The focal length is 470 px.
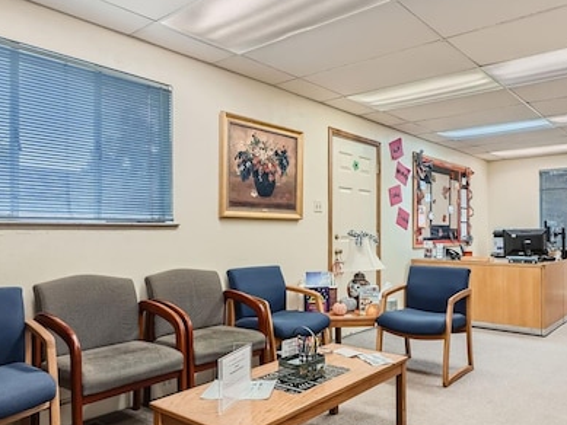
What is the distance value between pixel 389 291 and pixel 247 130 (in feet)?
6.04

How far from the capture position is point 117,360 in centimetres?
256

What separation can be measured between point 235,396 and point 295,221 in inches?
98.5

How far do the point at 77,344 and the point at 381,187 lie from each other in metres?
3.84

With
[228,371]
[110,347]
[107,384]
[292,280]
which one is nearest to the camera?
[228,371]

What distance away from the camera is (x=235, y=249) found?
12.7 feet

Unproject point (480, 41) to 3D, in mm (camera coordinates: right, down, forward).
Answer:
(1343, -1161, 3132)

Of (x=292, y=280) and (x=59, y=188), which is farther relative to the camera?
(x=292, y=280)

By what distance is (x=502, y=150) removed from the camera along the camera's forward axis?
696cm

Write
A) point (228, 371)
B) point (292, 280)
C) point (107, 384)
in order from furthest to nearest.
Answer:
point (292, 280) > point (107, 384) > point (228, 371)

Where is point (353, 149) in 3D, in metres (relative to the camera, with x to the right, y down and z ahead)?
(0.78, -0.68, 5.09)

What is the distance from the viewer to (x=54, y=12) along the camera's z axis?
119 inches

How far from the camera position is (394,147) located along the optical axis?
5.71m

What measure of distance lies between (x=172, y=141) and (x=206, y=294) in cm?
114

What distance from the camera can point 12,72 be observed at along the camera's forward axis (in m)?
2.83

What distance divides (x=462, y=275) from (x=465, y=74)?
5.49ft

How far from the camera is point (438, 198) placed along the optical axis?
258 inches

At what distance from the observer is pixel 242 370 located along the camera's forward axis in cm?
207

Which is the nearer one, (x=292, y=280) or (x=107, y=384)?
(x=107, y=384)

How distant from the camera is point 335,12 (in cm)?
284

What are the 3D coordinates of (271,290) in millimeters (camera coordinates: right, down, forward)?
(-86, 647, 3842)

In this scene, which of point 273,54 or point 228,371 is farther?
point 273,54

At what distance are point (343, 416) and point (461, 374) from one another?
1.21 meters
